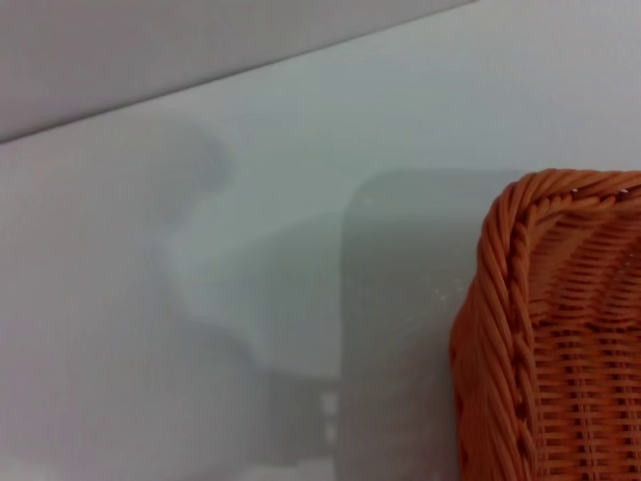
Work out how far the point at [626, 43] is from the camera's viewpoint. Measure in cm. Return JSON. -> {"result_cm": 34.2}
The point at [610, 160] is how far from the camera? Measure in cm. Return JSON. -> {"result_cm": 31.8}
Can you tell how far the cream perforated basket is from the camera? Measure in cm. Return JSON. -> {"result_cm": null}
